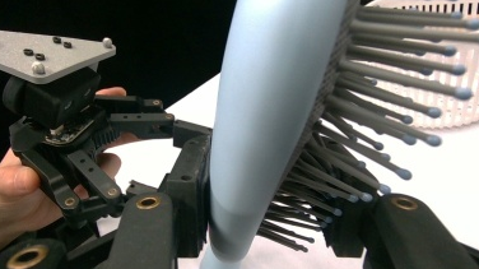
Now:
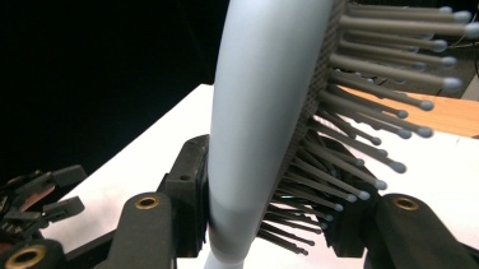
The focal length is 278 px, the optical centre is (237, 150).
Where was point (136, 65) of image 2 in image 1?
[203, 33]
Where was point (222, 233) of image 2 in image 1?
on the gripper
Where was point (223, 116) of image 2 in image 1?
moved
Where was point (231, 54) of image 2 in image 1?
moved
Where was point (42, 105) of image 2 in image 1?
[114, 64]
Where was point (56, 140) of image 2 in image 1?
hidden
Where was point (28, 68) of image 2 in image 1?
[106, 26]
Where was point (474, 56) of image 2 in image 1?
out of view
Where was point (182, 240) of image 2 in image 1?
on the gripper
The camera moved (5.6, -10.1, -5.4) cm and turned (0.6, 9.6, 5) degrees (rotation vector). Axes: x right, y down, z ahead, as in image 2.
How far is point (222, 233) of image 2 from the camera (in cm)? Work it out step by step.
In image 1: it moves with the camera, so can't triangulate
Depth by eye ≈ 8.4 cm
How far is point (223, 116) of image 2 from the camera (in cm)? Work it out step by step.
In image 1: it moved, so can't triangulate
Depth by eye ≈ 6.2 cm
